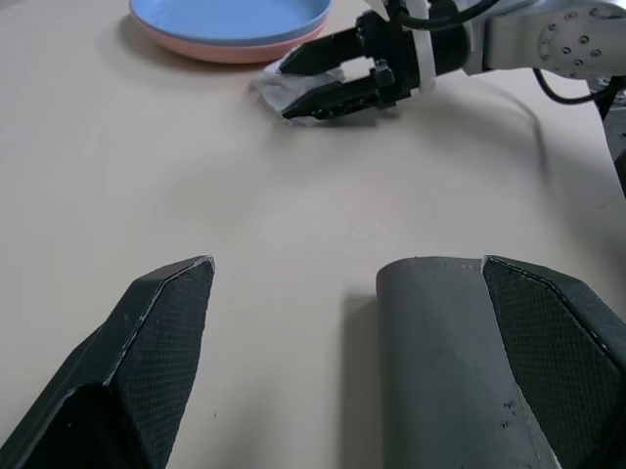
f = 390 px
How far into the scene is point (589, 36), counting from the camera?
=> around 25.6 cm
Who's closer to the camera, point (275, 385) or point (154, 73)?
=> point (275, 385)
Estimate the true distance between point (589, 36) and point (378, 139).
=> around 15.4 cm
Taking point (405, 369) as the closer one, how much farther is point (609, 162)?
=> around 15.0 cm
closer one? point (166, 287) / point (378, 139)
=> point (166, 287)
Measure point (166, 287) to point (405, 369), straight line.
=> around 11.2 cm
